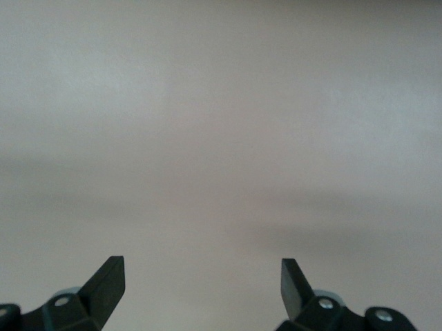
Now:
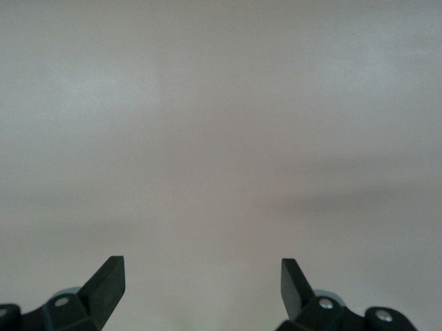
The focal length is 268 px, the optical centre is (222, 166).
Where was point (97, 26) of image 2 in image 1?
[115, 22]
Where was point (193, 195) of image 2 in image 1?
[175, 228]
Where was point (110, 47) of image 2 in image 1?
[124, 48]
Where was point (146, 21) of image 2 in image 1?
[170, 30]
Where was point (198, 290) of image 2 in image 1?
out of view
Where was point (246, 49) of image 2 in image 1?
[270, 87]
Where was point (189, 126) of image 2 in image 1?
[188, 153]
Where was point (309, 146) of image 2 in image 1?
[312, 205]
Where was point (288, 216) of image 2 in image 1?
[272, 275]
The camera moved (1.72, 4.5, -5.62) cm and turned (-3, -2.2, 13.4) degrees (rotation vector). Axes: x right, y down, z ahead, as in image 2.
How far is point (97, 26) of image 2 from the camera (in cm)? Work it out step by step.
Same point in image 1: (115, 22)
Lens distortion: small
Without the rotation = (115, 22) rotated by (3, 2.2, -13.4) degrees = (92, 34)
Parallax in y = 34 − 26 = 8 px, too small to triangulate
Depth by eye ≈ 50.0 cm
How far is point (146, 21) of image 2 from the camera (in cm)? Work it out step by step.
Same point in image 1: (170, 30)
Lens distortion: small
Without the rotation = (170, 30) rotated by (3, 2.2, -13.4) degrees = (147, 28)
Parallax in y = 28 − 21 = 7 px, too small to triangulate
Depth by eye ≈ 49.7 cm
